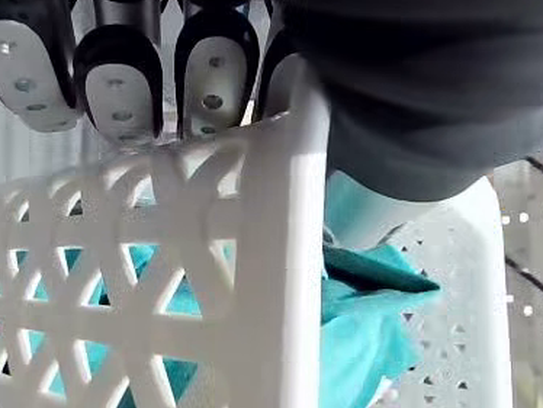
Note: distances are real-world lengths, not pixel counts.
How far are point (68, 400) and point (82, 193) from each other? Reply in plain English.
Point (82, 193) lies at a distance from point (68, 400) of about 0.045 m.
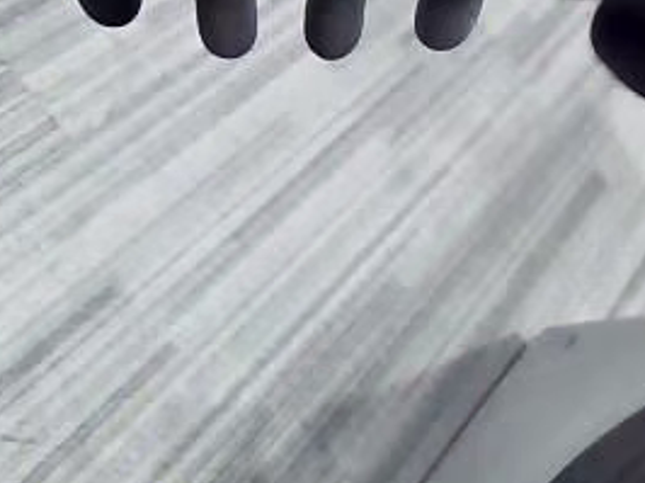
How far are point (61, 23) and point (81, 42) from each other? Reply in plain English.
Point (81, 42) lies at a distance from point (61, 23) of about 0.022 m.
